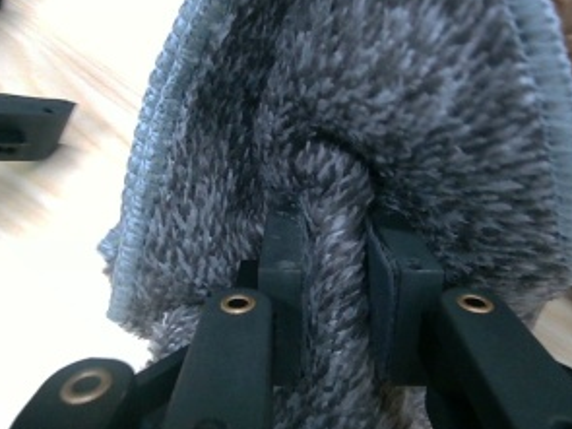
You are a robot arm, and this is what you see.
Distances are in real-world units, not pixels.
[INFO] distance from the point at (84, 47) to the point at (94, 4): 2.5 cm
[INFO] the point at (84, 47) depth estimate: 18.0 cm
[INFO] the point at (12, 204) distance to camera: 15.4 cm
